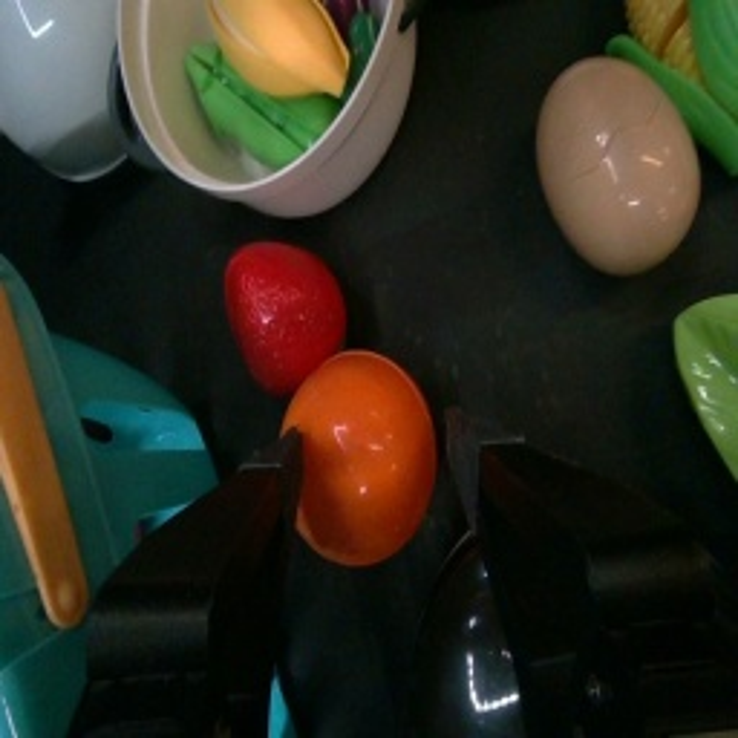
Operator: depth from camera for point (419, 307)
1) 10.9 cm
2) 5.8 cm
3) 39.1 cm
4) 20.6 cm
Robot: 4) 20.6 cm
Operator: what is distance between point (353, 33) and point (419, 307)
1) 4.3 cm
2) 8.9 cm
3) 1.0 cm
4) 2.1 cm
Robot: 2) 8.9 cm
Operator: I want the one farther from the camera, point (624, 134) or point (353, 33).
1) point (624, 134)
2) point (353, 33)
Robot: 2) point (353, 33)
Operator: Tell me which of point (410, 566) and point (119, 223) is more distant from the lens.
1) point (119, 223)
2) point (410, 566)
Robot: 1) point (119, 223)
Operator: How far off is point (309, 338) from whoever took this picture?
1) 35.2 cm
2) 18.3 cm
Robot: 2) 18.3 cm
